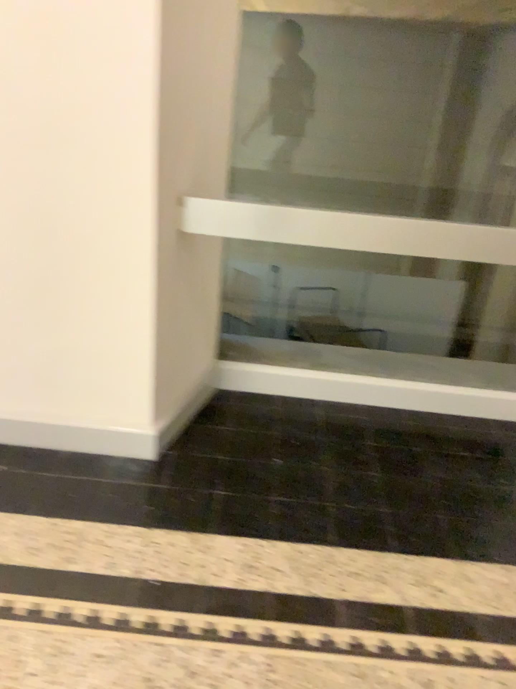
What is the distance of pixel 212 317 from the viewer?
8.04ft

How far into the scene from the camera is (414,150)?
223cm

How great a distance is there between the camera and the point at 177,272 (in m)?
2.09

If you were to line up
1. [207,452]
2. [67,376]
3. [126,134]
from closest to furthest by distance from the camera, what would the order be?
[126,134]
[67,376]
[207,452]

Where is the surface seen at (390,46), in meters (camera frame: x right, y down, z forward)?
(0.48, -1.08, 2.09)

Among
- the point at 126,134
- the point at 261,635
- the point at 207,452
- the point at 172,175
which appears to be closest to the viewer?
the point at 261,635

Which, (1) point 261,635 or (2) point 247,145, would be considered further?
(2) point 247,145

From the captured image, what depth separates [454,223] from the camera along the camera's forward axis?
198 cm

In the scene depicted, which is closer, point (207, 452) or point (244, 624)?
point (244, 624)

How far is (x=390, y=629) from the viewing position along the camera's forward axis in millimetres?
1590

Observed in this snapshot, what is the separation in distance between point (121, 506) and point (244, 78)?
5.29 ft

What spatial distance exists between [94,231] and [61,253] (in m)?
0.14

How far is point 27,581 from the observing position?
1623 millimetres

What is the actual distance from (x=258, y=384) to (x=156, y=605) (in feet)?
3.99

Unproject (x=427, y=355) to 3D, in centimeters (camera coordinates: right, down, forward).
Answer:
(85, 6, 287)

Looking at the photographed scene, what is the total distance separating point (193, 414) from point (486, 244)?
4.36 feet

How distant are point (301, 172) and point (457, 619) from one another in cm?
167

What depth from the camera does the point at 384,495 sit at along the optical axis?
2107mm

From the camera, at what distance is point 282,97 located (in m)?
2.19

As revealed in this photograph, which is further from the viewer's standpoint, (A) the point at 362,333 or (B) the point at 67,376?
(A) the point at 362,333

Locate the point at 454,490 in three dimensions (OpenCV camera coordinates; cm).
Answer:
(74, 56, 217)

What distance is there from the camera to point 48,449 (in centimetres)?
216

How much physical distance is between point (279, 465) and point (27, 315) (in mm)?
1081
